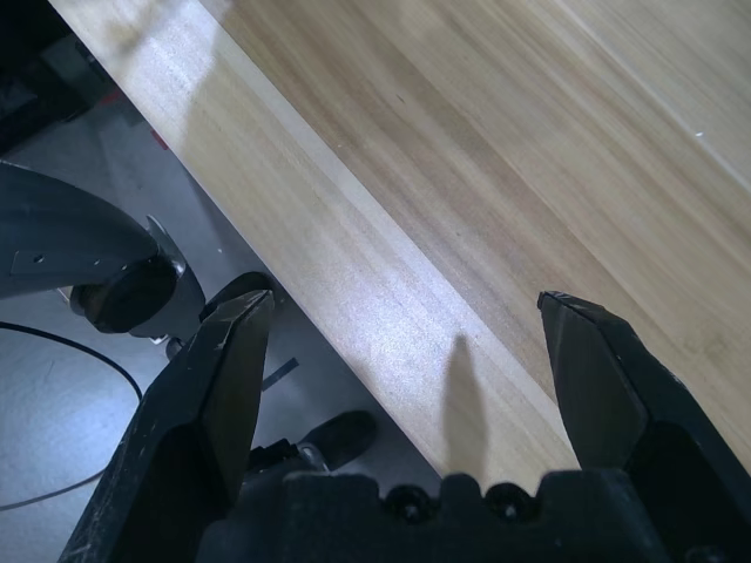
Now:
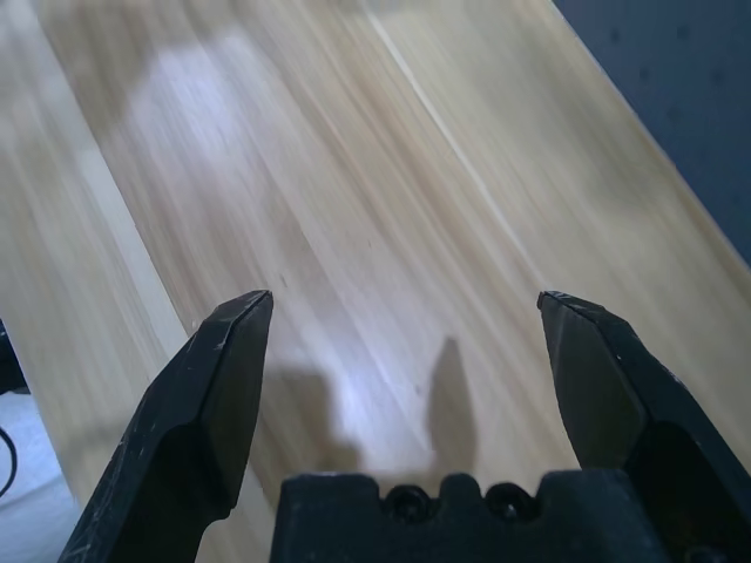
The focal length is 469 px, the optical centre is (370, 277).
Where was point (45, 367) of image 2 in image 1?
[235, 195]
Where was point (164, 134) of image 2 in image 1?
out of view
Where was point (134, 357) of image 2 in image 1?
[301, 176]
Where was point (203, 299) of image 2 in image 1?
[343, 123]
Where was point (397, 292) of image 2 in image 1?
[500, 90]
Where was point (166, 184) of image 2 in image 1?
[283, 40]
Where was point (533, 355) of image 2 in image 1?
[627, 120]
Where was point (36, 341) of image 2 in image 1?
[222, 178]
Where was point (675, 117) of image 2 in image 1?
out of view
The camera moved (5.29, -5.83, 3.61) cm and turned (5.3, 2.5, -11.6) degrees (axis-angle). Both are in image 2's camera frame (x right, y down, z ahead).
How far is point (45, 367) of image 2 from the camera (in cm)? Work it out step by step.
Match in image 1: (235, 195)
Lens distortion: small
Corrected for the turn = (235, 195) rotated by (-5.3, -2.5, 11.6) degrees = (230, 211)
Parallax in x = 230 - 45 = 185 px
Pixels from centre = 230 - 370 = -140 px
Depth = (focal length × move right - pixels from centre × move ahead) / parallax = (469 × 5.29 - (-140) × 3.61) / 185 = (2481.01 - (-505.4)) / 185 = 2986.41 / 185 = 16.1 cm
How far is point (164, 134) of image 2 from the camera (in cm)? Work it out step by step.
Match in image 1: out of view, so can't triangulate
Depth ≈ 19.2 cm
